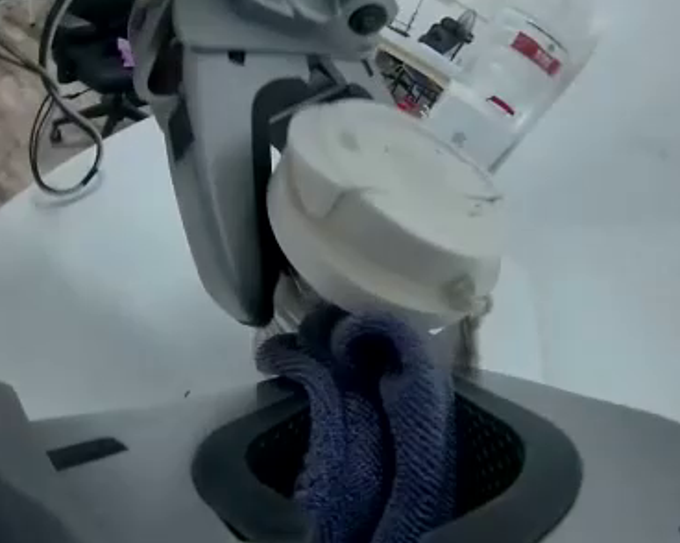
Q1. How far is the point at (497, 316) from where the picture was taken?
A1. approx. 38.7 centimetres

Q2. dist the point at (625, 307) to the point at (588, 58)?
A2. approx. 79.5 centimetres

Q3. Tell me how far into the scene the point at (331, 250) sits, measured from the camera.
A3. approx. 8.6 centimetres

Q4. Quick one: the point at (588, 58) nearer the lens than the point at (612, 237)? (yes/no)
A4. no

